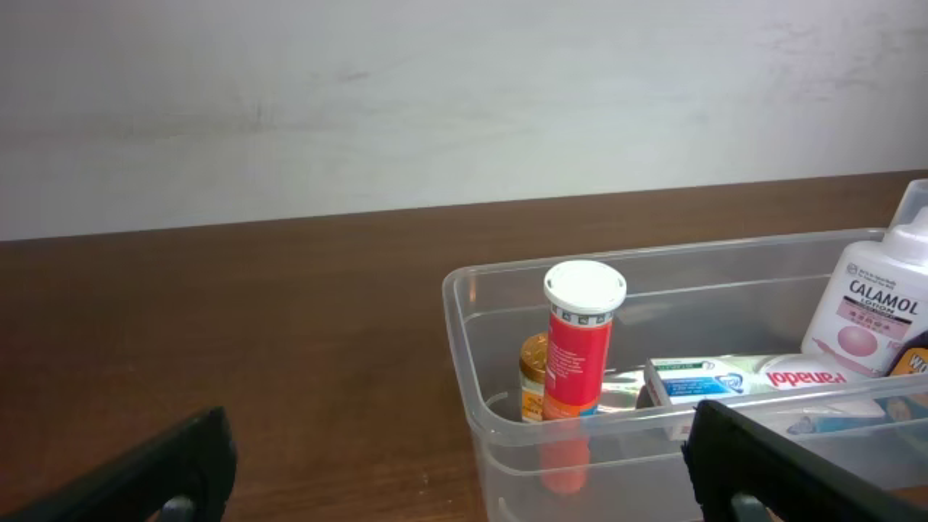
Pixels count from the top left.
Would a move to the left bring the gripper in line with the white spray bottle? Write 1 for yes and 0 for no.
0
Would a move to the left bring the gripper in line with the white cap seen at (585, 284)? Write 1 for yes and 0 for no.
0
Would a move to the left bring the gripper in line with the container seen at (722, 296)? Write 1 for yes and 0 for no.
0
How far is it, along the gripper's heading, from the fingertips to the white spray bottle?
approx. 18.8 centimetres
What distance along the pointing axis separates the jaws from the white cap seen at (585, 284)?
approx. 10.7 centimetres
